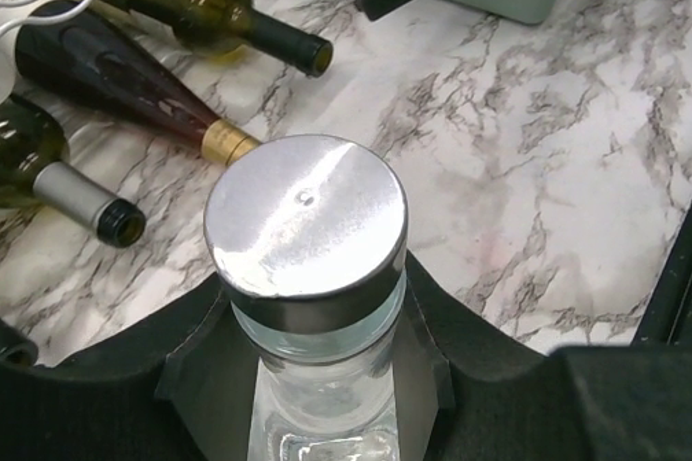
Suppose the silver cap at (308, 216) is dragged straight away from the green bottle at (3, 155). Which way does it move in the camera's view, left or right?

right

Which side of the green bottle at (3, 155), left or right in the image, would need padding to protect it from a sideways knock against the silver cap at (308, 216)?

right

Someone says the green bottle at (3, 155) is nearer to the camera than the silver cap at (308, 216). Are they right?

no

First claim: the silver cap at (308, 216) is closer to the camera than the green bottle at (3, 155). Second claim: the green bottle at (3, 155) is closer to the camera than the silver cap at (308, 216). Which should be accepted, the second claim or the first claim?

the first claim

